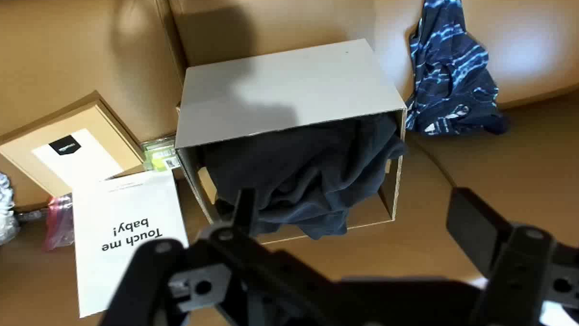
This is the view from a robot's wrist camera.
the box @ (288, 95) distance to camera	0.644 m.
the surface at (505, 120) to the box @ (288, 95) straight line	0.727 m.
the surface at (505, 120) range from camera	1.017 m.
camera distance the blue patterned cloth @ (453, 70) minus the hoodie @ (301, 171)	0.304 m.
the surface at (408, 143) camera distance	1.021 m.
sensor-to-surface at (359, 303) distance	0.076 m.
